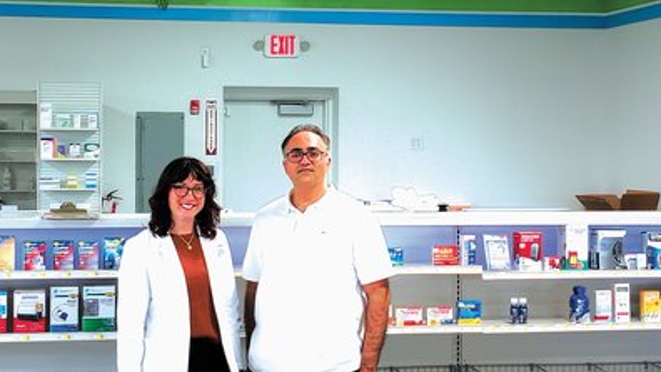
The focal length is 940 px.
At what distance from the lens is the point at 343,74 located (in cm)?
1089

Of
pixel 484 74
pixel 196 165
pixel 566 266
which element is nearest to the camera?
pixel 196 165

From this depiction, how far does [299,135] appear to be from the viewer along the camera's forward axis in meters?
3.65

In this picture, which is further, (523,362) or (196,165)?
(523,362)

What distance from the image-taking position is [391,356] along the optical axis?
18.9ft

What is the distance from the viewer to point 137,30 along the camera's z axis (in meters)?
10.4

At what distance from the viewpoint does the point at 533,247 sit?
18.7 ft

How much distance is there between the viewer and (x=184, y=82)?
1053 cm

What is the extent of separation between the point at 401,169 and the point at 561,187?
6.45 feet

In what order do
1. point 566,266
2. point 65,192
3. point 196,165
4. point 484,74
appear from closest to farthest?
point 196,165, point 566,266, point 65,192, point 484,74

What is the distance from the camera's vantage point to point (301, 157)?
11.9 ft

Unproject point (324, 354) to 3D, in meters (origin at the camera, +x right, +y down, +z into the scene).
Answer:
(-0.03, 0.62, 3.54)

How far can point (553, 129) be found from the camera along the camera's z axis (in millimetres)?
11474

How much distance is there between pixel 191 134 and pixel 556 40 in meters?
4.50

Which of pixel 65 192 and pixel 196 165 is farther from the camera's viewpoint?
pixel 65 192

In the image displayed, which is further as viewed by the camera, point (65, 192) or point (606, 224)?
point (65, 192)

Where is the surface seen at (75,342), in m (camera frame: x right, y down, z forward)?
(-1.44, 0.89, 5.27)

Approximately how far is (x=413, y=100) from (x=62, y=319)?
21.9ft

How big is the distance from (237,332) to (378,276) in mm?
577

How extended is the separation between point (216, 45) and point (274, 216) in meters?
7.20

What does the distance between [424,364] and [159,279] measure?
2.71 m

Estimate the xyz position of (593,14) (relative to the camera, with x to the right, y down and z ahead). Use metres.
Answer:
(3.13, -2.07, 11.61)

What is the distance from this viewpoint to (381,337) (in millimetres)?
3702
